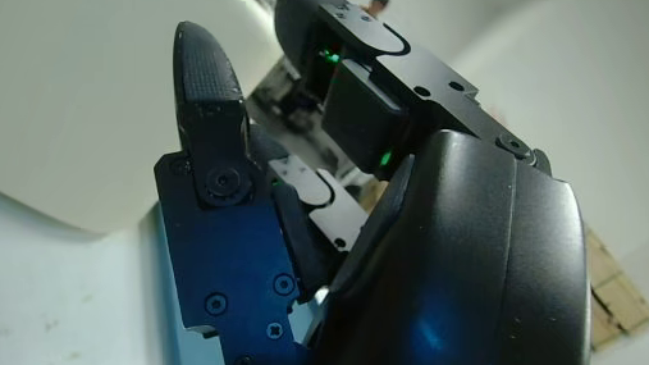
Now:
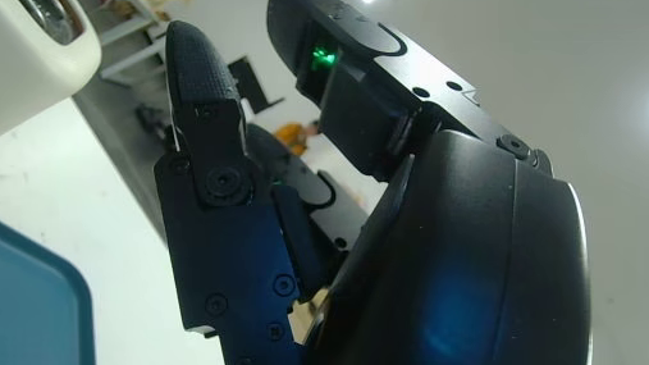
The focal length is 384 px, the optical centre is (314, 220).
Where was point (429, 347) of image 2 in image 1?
on the gripper
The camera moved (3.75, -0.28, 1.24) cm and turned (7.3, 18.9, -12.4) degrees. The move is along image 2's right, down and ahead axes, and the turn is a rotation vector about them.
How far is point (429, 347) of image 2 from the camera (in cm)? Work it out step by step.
In image 1: it moves with the camera, so can't triangulate
Depth by eye ~ 5.3 cm
